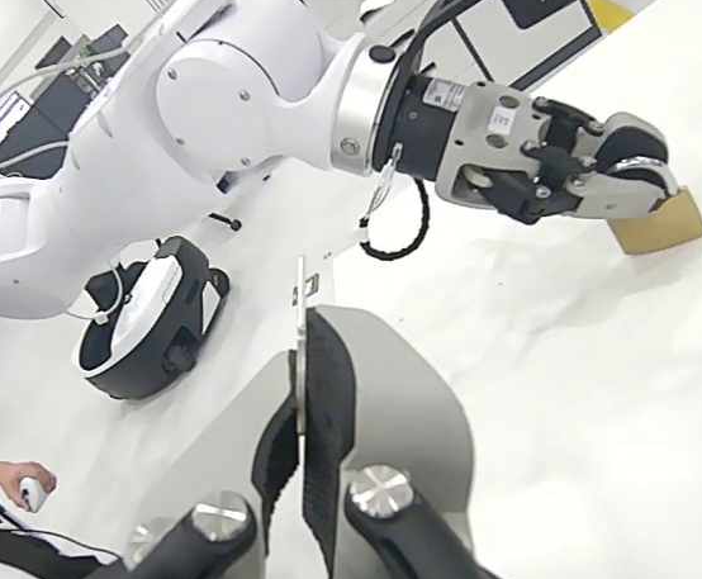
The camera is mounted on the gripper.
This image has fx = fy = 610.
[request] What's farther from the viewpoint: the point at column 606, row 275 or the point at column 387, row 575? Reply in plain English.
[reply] the point at column 606, row 275
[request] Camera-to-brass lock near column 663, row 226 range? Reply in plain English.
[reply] That's 0.369 m.
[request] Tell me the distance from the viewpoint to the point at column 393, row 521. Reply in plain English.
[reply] Close to 0.080 m.
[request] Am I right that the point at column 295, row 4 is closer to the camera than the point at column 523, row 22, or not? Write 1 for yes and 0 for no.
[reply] 0
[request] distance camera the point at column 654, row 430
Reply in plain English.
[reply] About 0.301 m.
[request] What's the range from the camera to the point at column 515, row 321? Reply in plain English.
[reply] Depth: 0.416 m.
